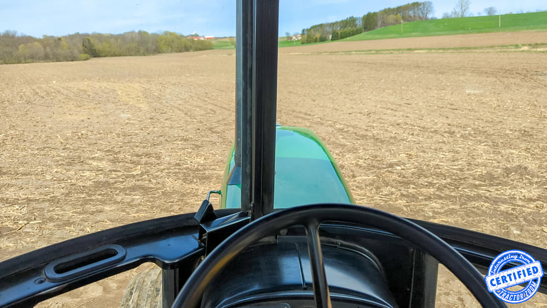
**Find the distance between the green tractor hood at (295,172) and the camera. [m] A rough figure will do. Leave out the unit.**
2.60

